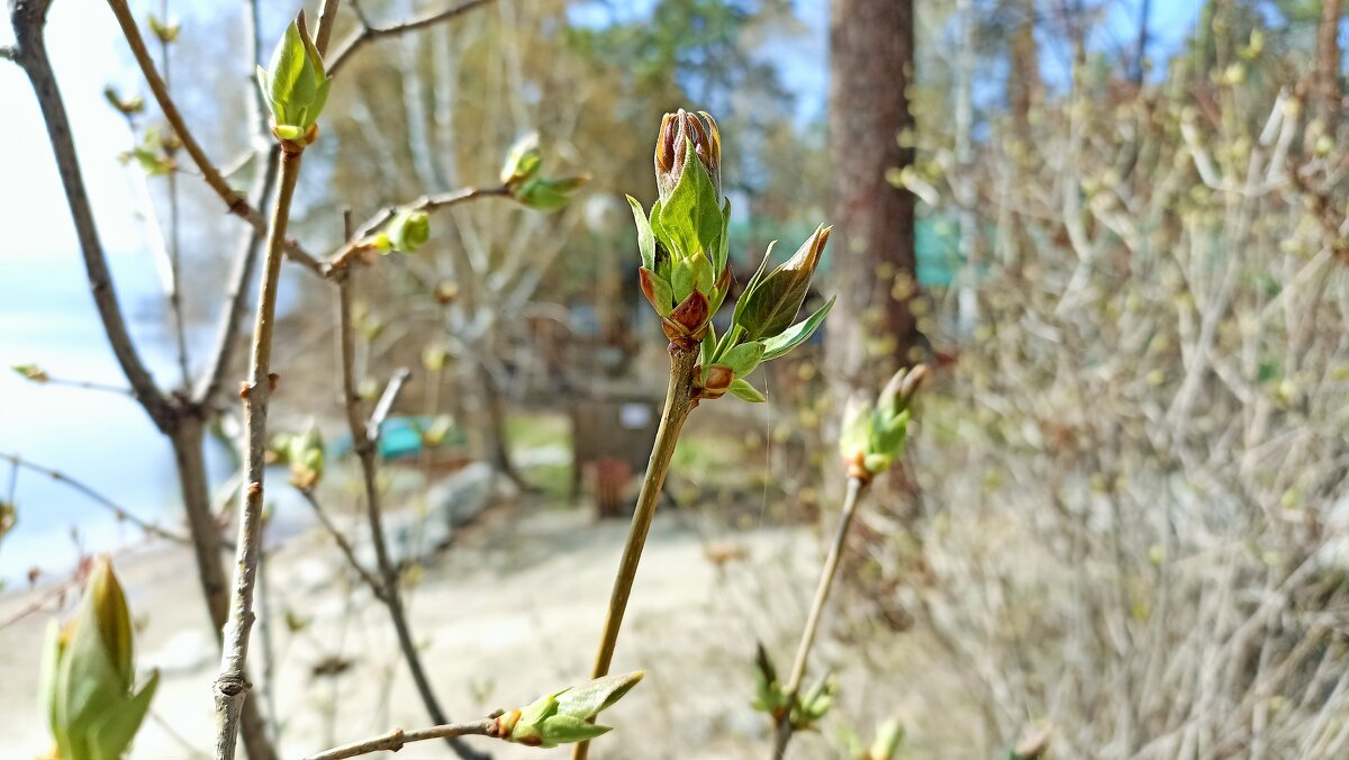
Please tell me the depth of the bud cluster at <706, 267> as seen from the camera. Measure in inches.
5.5

What is the true 3D distance from the bud cluster at <706, 267> to the green leaf at <693, 210>? Measure in inches.
0.3

What is the depth value of the green leaf at <693, 210>? Measure in inches.
5.5

Quick one: point <23, 2> or the leaf pair at <296, 86>, which is farther out from the camera?
point <23, 2>

Between the closed bud at <566, 713> and point <879, 417>, which is further from where the shot was taken?
point <879, 417>

Checking: how far is point <102, 615> from my camera right now? Measure in inches.
5.3

Less than 4 inches between the lens and point <108, 630>? Return a boolean.
False

